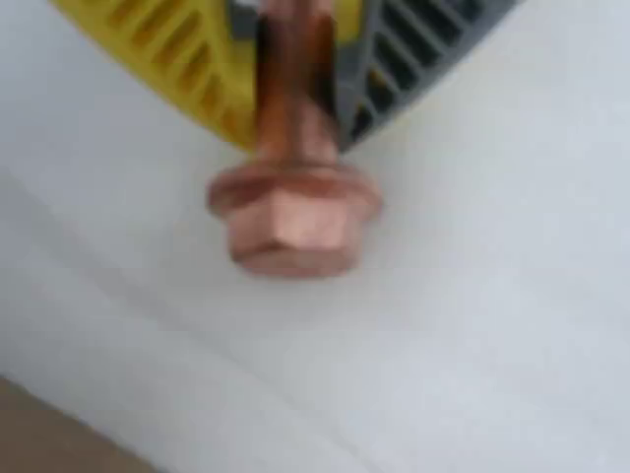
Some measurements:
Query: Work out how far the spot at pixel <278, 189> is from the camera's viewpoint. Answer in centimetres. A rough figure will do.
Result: 9 cm
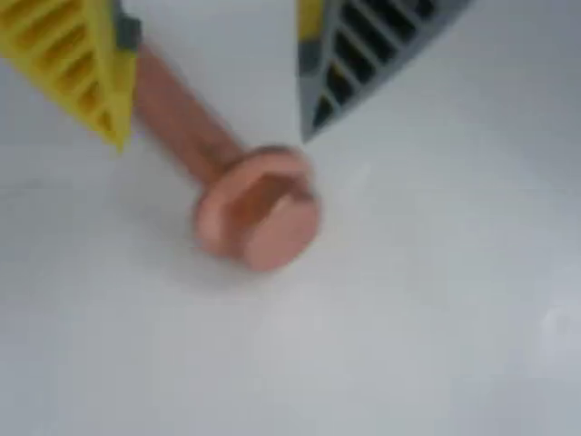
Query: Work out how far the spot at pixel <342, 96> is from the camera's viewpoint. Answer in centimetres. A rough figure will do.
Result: 8 cm
